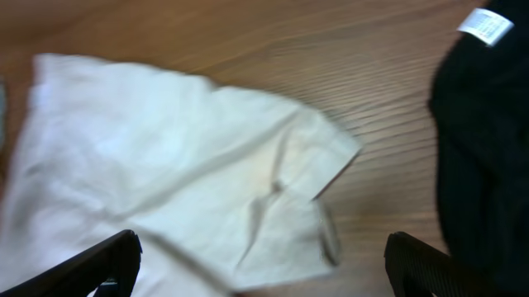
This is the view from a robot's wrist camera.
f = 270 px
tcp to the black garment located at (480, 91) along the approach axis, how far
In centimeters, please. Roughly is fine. I'd say 17 cm.
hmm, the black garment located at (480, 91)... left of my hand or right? I'm going with right.
